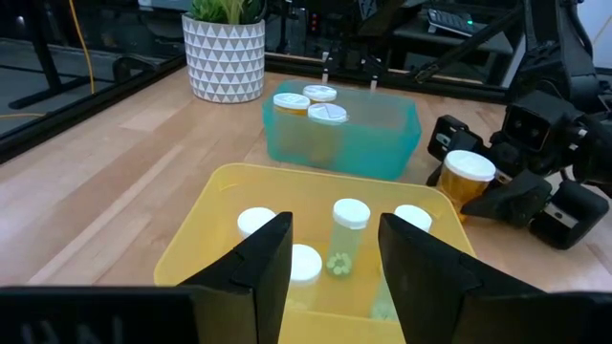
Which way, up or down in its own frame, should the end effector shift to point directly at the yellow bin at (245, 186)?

In the tool frame, the vertical direction toward the yellow bin at (245, 186) is down.

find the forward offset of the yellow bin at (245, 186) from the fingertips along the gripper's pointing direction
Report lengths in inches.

5.8 inches along the approach axis.

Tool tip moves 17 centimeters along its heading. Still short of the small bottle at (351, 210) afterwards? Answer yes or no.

No.

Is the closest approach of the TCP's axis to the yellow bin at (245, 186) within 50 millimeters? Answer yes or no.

No.

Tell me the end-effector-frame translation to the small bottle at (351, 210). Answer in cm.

You'd move 2.1 centimeters right, 4.6 centimeters down and 10.8 centimeters forward.

